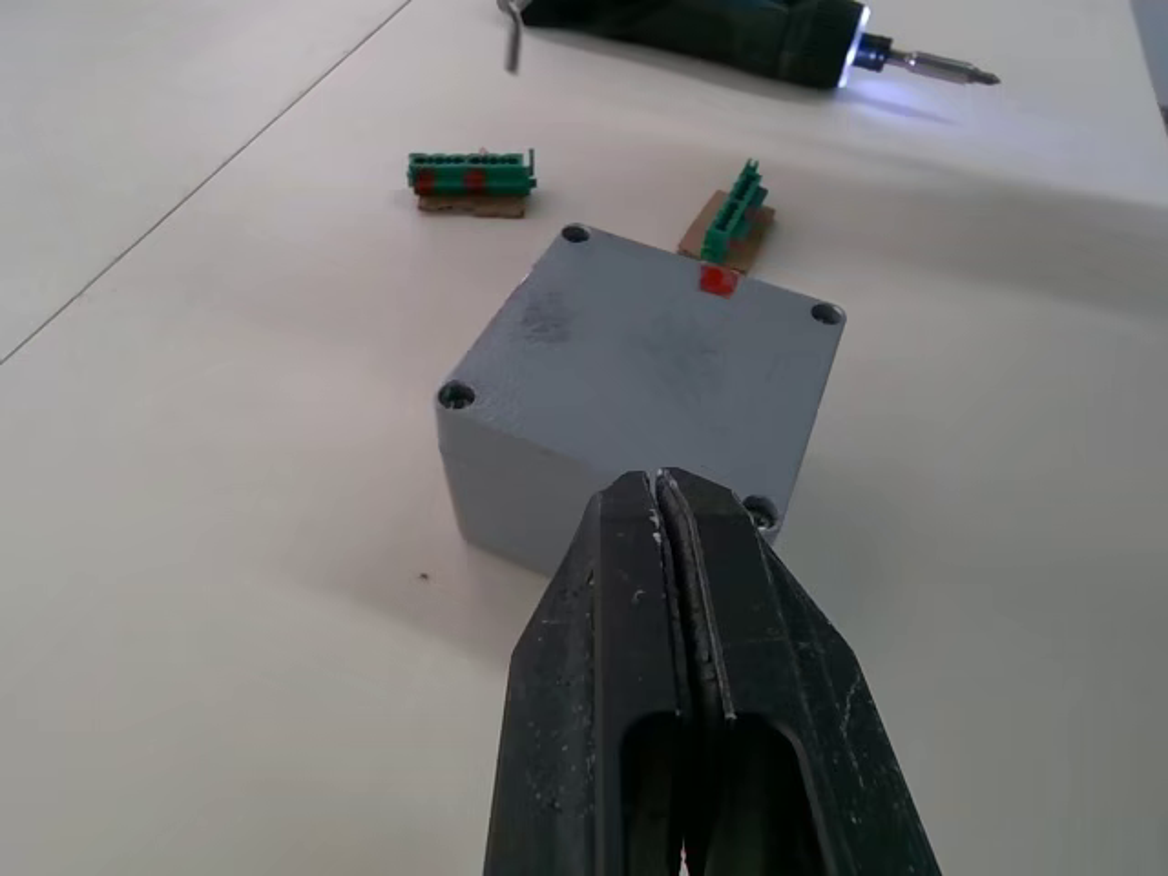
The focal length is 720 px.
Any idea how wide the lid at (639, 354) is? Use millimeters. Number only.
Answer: 67
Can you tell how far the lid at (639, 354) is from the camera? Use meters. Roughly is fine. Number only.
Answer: 0.15
